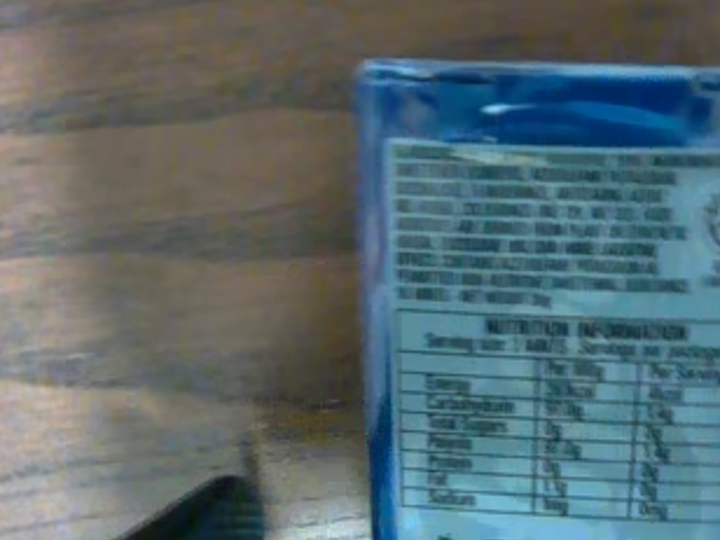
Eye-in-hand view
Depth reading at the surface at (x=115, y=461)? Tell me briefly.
It's roughly 10.8 cm from the lens.
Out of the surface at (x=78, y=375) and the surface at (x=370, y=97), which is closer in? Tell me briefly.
The surface at (x=370, y=97).
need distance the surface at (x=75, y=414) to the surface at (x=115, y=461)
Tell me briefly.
Somewhere around 0.8 cm.
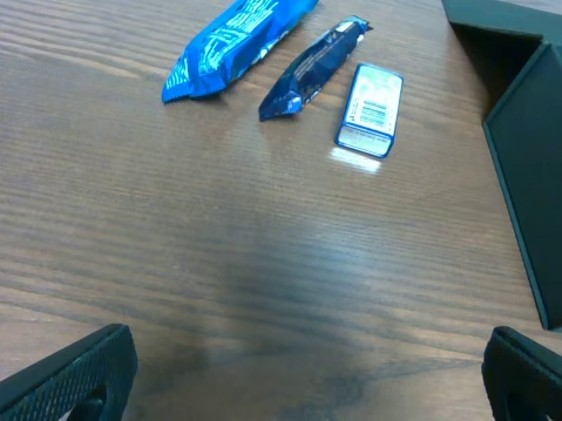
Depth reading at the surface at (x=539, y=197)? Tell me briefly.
It's roughly 23.9 cm from the lens.
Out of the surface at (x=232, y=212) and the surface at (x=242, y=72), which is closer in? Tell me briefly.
The surface at (x=232, y=212).
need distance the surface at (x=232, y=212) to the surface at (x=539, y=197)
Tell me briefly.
Somewhere around 20.0 cm.
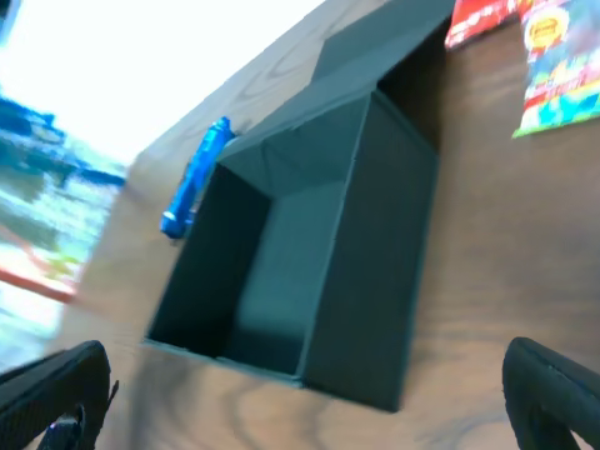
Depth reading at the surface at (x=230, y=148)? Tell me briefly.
It's roughly 38.6 cm from the lens.
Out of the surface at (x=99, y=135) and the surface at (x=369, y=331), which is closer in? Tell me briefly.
The surface at (x=369, y=331).
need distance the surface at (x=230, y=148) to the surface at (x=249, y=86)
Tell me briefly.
Somewhere around 32.1 cm.
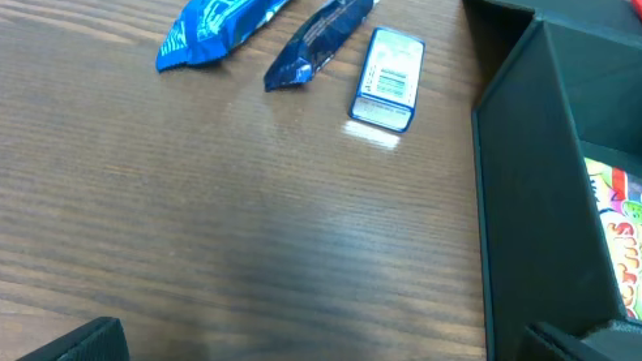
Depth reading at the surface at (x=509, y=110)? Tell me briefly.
It's roughly 25.7 cm from the lens.
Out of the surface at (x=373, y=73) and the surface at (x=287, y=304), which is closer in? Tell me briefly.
The surface at (x=287, y=304).
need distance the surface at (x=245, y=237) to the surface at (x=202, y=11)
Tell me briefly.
Somewhere around 14.3 cm.
